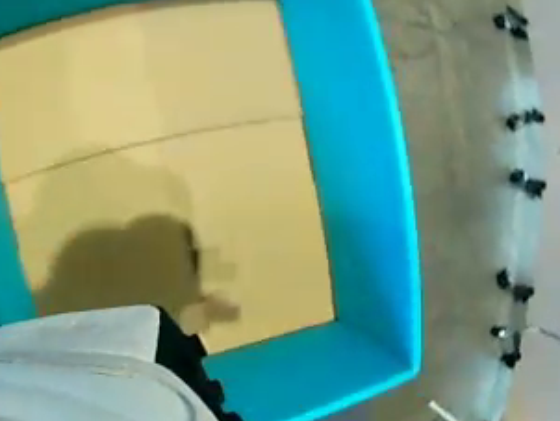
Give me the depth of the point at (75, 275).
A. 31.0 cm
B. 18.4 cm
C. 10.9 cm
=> A.
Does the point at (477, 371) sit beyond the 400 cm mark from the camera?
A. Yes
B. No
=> B.
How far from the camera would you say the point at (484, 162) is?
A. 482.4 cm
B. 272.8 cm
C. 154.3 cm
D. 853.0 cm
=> C.
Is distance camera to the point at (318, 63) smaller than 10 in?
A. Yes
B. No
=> B.
